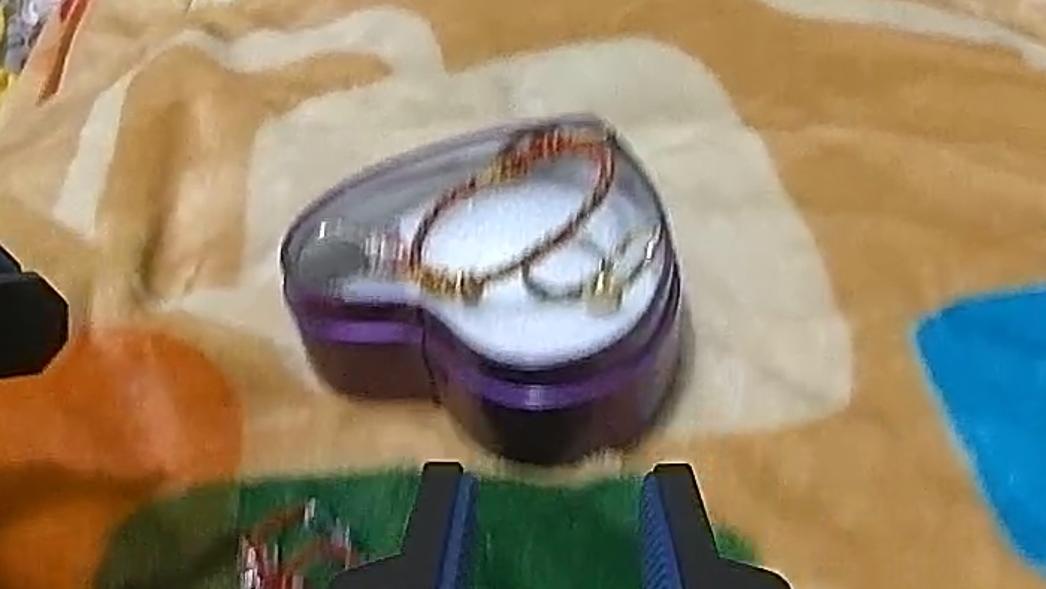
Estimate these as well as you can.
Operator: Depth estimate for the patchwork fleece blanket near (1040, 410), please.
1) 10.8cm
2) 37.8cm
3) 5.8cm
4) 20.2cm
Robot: 4
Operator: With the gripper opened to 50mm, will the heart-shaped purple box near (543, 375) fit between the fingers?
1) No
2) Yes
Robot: 1
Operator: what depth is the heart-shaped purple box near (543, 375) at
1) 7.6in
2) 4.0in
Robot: 1
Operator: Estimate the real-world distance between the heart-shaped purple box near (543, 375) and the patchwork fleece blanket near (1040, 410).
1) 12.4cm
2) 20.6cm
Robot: 1
